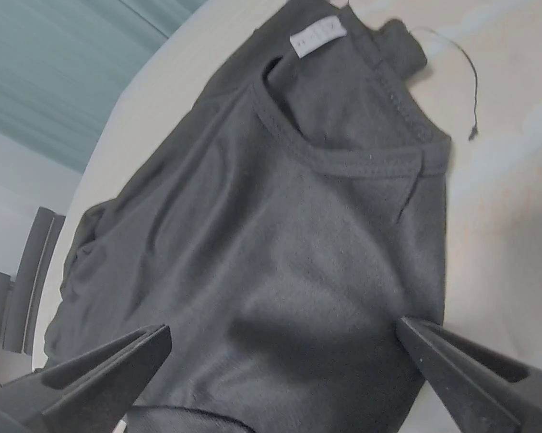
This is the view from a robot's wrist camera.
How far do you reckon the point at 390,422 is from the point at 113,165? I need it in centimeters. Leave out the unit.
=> 56.6
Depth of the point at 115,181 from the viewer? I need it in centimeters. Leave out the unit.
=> 39.1
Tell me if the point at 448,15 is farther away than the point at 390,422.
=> Yes
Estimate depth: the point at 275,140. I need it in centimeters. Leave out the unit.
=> 13.5
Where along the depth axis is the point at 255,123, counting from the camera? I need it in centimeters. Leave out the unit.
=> 13.3
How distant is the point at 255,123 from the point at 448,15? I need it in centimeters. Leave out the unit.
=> 14.1
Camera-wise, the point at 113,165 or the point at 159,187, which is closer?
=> point at 159,187
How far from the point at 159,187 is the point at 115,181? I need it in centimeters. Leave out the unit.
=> 23.7
